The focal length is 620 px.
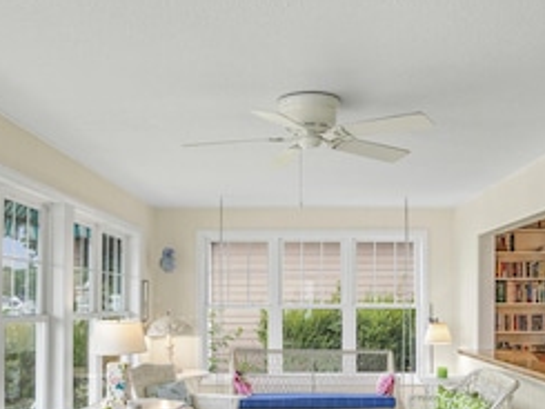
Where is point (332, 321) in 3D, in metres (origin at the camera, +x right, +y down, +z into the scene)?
(0.71, 1.38, 7.05)

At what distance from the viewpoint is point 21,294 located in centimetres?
423

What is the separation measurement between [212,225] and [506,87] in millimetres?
4588

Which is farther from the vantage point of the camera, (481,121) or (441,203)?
(441,203)

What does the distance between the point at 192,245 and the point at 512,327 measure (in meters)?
3.82

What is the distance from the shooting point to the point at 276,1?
7.73ft

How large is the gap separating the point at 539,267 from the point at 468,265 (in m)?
1.01

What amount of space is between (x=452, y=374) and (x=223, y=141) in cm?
408

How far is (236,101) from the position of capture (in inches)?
135

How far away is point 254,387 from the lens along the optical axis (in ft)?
22.0

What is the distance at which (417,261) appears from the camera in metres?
7.16

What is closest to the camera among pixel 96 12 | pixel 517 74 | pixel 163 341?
pixel 96 12

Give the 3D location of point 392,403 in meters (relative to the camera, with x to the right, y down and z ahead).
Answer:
(1.24, 2.05, 6.03)

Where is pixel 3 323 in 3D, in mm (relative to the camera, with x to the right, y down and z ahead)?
(-1634, 748, 3804)

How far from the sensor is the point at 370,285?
23.4ft

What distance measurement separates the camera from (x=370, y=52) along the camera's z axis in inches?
110

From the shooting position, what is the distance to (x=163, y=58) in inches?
115

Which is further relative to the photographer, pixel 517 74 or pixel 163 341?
pixel 163 341

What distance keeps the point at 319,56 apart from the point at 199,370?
4.97 metres

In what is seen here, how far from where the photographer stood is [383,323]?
7.05 metres

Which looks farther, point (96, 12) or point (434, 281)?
point (434, 281)

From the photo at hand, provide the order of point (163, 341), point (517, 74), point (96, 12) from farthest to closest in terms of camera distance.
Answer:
point (163, 341), point (517, 74), point (96, 12)

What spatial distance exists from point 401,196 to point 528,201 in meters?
1.71
